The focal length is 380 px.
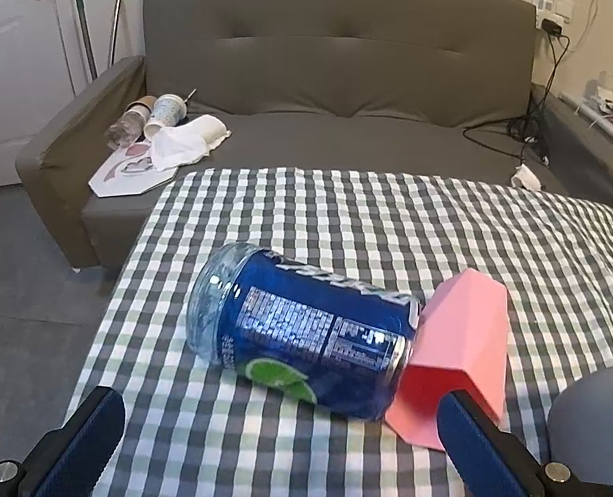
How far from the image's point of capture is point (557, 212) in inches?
14.16

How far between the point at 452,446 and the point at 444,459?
0.354ft

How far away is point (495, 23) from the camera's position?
0.883 metres

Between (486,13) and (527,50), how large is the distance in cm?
17.4

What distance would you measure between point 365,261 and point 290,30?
35.11 inches

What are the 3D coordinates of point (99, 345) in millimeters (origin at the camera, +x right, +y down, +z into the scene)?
(-138, 63, 222)

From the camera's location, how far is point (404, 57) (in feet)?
3.150

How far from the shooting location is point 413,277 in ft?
0.932

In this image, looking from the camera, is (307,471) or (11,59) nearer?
(307,471)

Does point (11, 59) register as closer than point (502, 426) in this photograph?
No

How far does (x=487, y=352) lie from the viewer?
0.535 feet

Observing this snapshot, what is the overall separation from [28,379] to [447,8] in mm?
1489

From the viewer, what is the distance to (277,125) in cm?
97.4

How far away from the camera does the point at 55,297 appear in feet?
2.979

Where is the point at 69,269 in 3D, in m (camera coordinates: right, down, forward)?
(-0.709, 0.049, 0.985)

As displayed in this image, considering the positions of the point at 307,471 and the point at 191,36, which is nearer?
the point at 307,471

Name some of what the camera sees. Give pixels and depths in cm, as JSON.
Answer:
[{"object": "pink cup", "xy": [468, 348], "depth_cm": 15.9}, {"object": "blue bottle", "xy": [301, 330], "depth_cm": 16.9}, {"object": "grey sofa", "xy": [332, 64], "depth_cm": 97.9}]

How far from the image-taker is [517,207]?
362 mm
